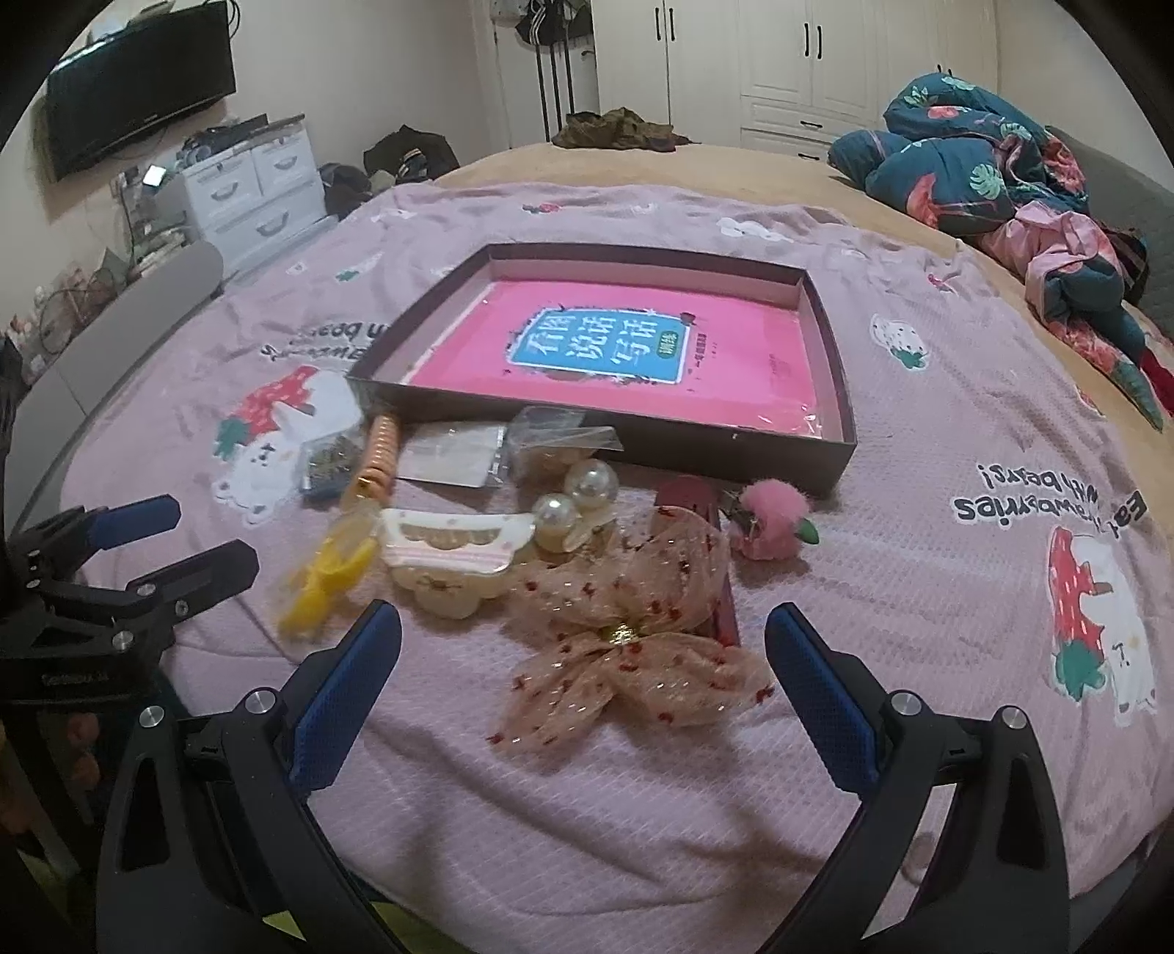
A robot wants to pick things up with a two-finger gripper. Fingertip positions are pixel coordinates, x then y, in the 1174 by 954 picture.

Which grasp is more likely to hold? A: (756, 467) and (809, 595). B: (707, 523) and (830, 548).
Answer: B

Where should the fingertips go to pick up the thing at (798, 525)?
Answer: [[710, 498], [832, 559]]

